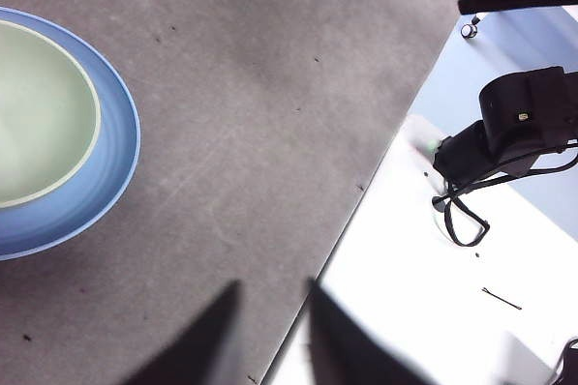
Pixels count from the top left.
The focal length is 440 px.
gripper-frame in-plane end effector move to the green bowl at (x=21, y=114):
0.191m to the left, then 0.005m up
the green bowl at (x=21, y=114) forward distance from tips along the tool axis:
0.225m
